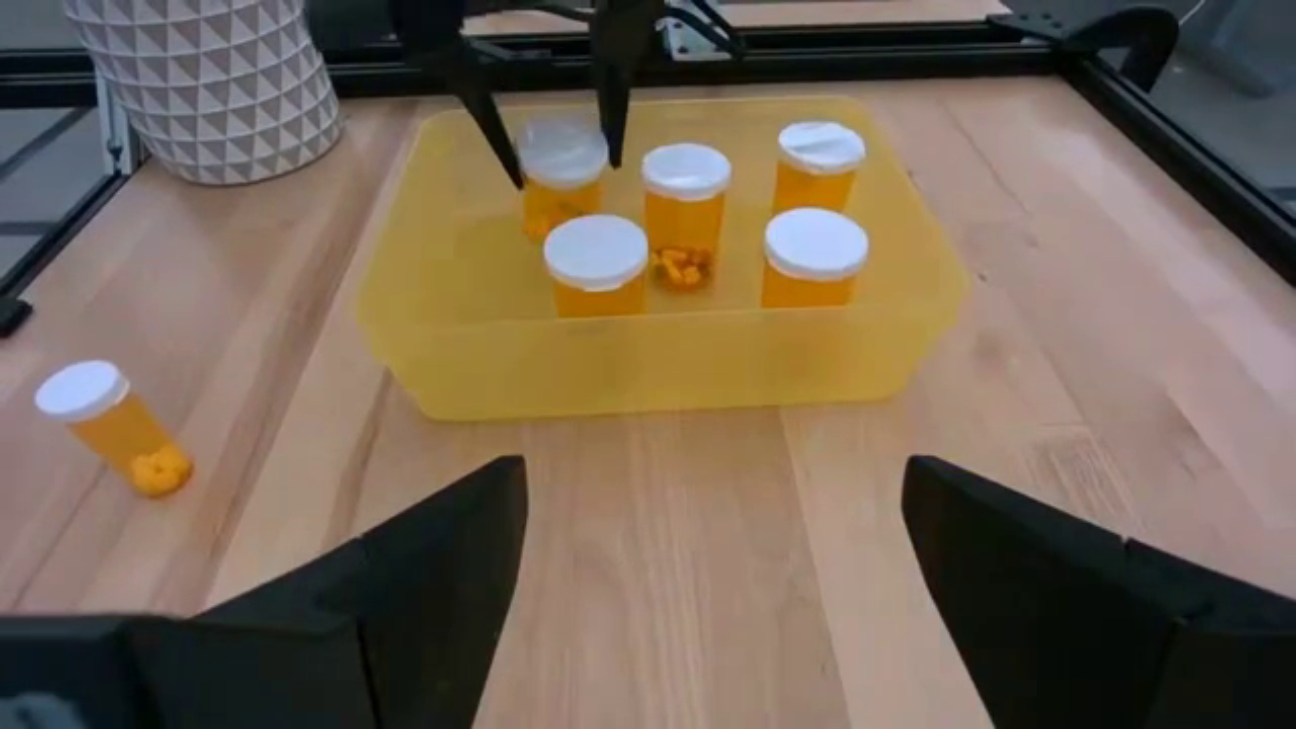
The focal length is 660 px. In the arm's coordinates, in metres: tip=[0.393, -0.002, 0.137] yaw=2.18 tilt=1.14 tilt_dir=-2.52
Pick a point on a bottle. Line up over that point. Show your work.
Bottle: at (817, 241)
Spot straight below the gripper: below the image
Error right in the image ≈ 0.058 m
Error up in the image ≈ 0.174 m
Image right, in the arm's axes = (cos(yaw), sin(yaw)) = (cos(2.18), sin(2.18)) = (-0.572, 0.820)
Image up, in the arm's axes = (-sin(yaw), cos(yaw)) = (-0.820, -0.572)
Move = error right * image right + error up * image up = 0.058 * (-0.572, 0.820) + 0.174 * (-0.820, -0.572) = (-0.176, -0.052) m
New position = tip + move = (0.393, -0.002) + (-0.176, -0.052) = (0.217, -0.054) m
Distance to move = sqrt((-0.176)^2 + (-0.052)^2) = 0.184 m
Lined up to begin with (within 0.02 m)? 0.184 >= 0.02, so no
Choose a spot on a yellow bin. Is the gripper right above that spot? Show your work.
Yellow bin: at (493, 361)
Spot straight below the gripper: below the image
Error right in the image ≈ -0.079 m
Error up in the image ≈ 0.127 m
Image right, in the arm's axes = (cos(yaw), sin(yaw)) = (cos(2.18), sin(2.18)) = (-0.572, 0.820)
Image up, in the arm's axes = (-sin(yaw), cos(yaw)) = (-0.820, -0.572)
Move = error right * image right + error up * image up = -0.079 * (-0.572, 0.820) + 0.127 * (-0.820, -0.572) = (-0.059, -0.137) m
New position = tip + move = (0.393, -0.002) + (-0.059, -0.137) = (0.334, -0.139) m
Distance to move = sqrt((-0.059)^2 + (-0.137)^2) = 0.149 m
Lined up (within 0.02 m)? 0.149 >= 0.02, so no
